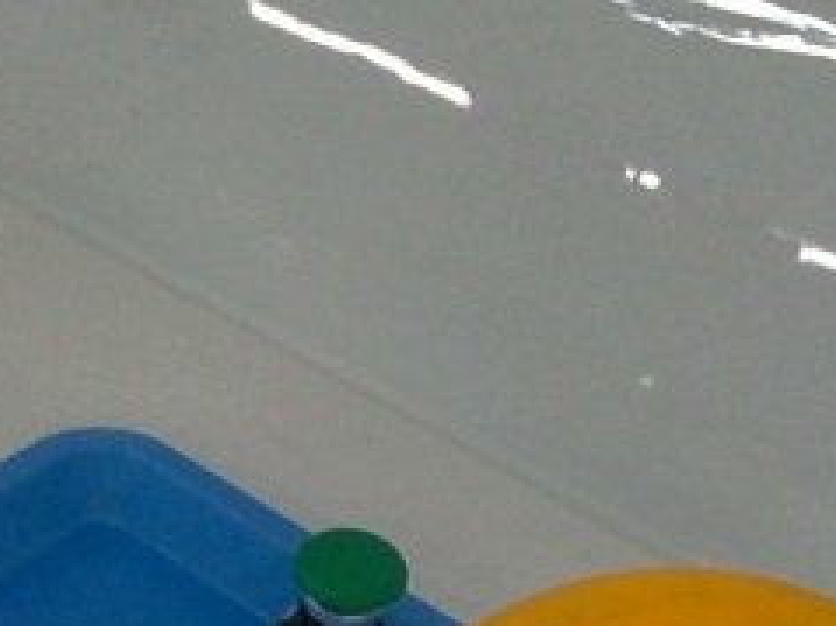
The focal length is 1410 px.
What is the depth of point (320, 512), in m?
0.60
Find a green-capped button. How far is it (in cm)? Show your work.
Location: (351, 575)
Opposite edges: (295, 578), (407, 578)
Apparent size = 407 − 295 = 112 px
Physical size ≈ 3.6 cm
Depth = focal length × physical size ÷ apparent size = 1410 × 3.6 ÷ 112 = 45.3 cm
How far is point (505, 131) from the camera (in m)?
0.65
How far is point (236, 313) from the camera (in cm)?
71.3
